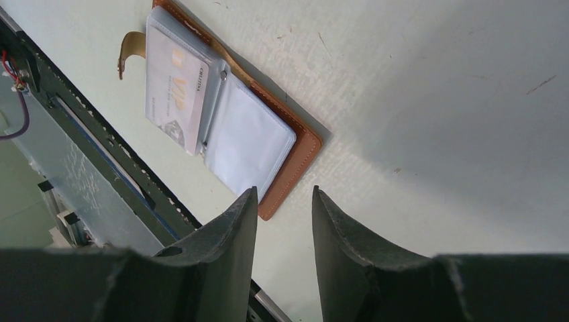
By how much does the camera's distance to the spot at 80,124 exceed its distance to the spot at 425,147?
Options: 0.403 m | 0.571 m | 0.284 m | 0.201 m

0.284 m

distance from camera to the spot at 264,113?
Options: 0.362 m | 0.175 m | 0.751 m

0.175 m

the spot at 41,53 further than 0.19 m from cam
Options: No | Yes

Yes

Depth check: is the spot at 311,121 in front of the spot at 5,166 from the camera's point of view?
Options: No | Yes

Yes

